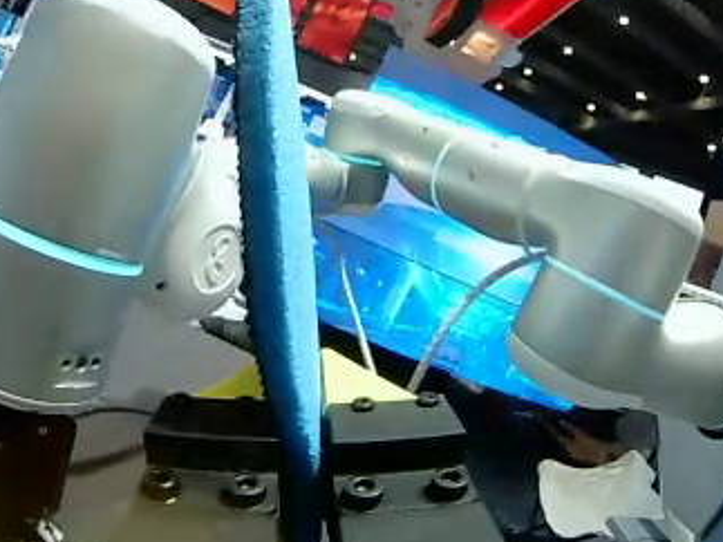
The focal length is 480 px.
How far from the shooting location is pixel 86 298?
0.168 metres

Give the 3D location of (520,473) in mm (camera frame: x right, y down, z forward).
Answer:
(944, 1239, 2545)

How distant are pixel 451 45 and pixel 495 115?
16.505 feet

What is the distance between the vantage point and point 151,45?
0.158 meters

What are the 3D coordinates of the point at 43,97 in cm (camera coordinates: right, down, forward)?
(-11.9, -6.0, 14.0)

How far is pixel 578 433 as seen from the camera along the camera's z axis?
3314mm

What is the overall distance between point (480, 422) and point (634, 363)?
305.2 centimetres

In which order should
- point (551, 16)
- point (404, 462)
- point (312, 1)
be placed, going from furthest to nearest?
point (312, 1) > point (551, 16) > point (404, 462)

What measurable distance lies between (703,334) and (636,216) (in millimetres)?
142

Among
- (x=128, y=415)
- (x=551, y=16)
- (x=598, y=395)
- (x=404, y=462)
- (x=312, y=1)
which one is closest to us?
(x=404, y=462)

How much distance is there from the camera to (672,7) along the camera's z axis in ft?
14.945

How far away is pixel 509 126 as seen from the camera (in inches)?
85.67

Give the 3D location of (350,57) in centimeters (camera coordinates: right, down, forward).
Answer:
(-13.6, -303.4, 628.5)

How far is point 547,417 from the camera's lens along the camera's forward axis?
3.457 metres

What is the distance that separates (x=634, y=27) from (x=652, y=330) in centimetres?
712.3

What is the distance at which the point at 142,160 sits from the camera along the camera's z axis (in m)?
0.170

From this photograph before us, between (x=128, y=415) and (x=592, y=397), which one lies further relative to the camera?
(x=128, y=415)

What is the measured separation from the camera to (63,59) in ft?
0.458

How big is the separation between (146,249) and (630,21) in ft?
23.753

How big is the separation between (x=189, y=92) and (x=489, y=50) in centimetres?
731.8

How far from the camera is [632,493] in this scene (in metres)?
1.528

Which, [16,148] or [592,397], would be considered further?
[592,397]

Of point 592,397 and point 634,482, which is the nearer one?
point 592,397
